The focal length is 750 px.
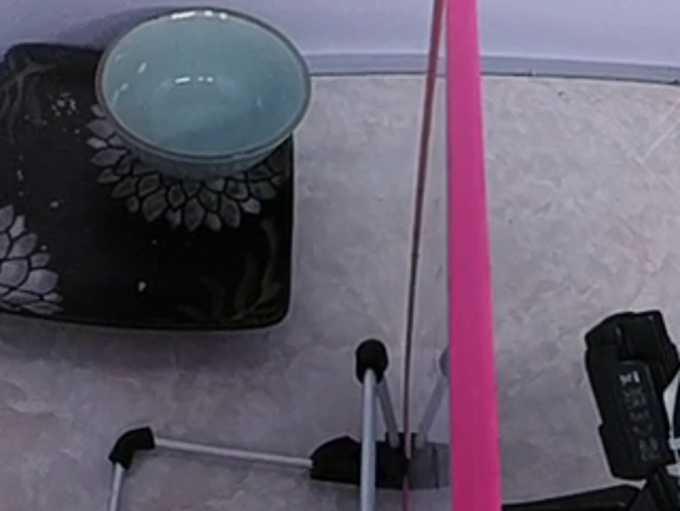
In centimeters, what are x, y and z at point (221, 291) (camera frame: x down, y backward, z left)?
(1.9, -40.3, 6.4)

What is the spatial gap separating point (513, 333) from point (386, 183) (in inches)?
5.18

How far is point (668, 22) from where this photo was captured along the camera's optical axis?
670 millimetres

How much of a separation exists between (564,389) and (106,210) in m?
0.297

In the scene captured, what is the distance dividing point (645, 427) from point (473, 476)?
6.34 inches

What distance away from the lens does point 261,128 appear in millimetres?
427

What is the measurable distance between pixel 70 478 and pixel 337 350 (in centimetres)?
16.3

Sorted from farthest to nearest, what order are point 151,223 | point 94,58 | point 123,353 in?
point 94,58
point 151,223
point 123,353

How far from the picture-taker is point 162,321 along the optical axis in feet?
1.244

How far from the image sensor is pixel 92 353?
380 mm

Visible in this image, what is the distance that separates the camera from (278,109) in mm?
426

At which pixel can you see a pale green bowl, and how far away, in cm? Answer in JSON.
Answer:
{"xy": [204, 92], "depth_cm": 44.4}

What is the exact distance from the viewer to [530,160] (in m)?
0.558

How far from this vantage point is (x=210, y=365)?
394mm

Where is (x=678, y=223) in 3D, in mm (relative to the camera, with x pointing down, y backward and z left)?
(-31, -573, -277)

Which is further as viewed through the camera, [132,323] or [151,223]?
[151,223]

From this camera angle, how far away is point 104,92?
1.275ft

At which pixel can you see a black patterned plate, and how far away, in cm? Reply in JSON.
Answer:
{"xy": [26, 230], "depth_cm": 39.7}

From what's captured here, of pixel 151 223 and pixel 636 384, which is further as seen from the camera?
pixel 151 223
